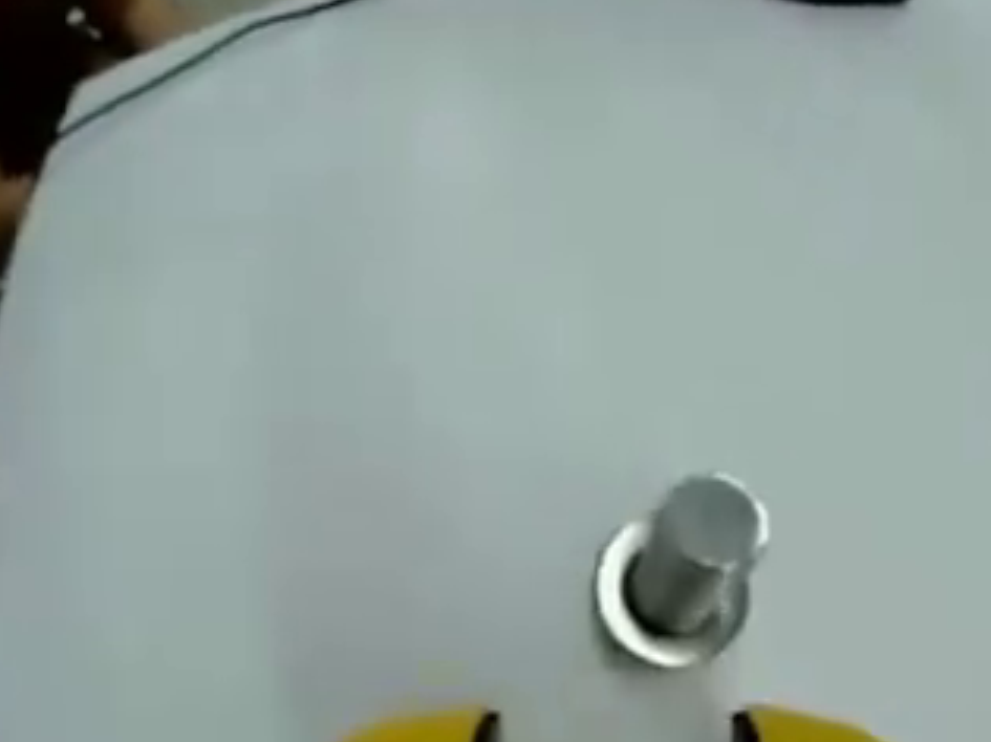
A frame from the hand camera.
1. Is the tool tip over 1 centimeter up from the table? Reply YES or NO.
YES
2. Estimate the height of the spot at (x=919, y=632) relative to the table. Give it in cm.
~0.0 centimeters
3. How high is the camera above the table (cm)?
~16.7 centimeters
